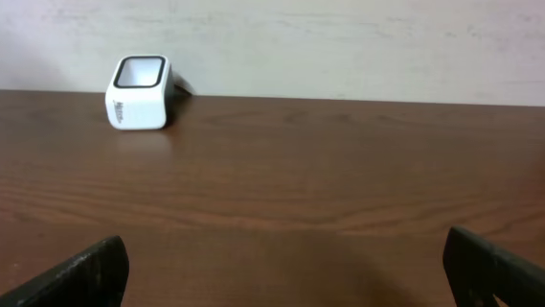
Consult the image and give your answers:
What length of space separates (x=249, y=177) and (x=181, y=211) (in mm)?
92

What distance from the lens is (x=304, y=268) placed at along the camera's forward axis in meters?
0.277

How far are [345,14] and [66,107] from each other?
522 mm

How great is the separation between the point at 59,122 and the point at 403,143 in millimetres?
553

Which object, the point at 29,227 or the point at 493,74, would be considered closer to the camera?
the point at 29,227

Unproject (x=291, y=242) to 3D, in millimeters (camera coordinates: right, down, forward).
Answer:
(19, 86, 302)

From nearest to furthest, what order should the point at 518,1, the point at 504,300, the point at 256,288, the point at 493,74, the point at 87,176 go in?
1. the point at 504,300
2. the point at 256,288
3. the point at 87,176
4. the point at 518,1
5. the point at 493,74

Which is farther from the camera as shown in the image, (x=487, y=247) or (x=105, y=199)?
(x=105, y=199)

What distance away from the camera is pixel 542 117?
1.771 ft

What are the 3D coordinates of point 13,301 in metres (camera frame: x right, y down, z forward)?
(-0.053, 0.030, 0.065)

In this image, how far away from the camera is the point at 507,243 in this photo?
0.298 meters

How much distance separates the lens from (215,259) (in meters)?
0.285

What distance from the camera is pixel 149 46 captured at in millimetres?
570

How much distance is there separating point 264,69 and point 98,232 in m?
0.391

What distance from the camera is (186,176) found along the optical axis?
39.4 centimetres

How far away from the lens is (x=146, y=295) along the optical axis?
0.256 metres

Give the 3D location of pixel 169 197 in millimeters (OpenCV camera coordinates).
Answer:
(-118, 50, 360)

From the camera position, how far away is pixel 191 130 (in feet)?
1.617

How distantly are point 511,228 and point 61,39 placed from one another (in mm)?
743

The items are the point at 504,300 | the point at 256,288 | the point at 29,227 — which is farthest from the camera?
the point at 29,227

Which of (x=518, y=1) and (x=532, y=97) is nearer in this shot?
(x=518, y=1)

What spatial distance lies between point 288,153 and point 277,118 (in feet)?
0.372

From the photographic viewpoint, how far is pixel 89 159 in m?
0.425
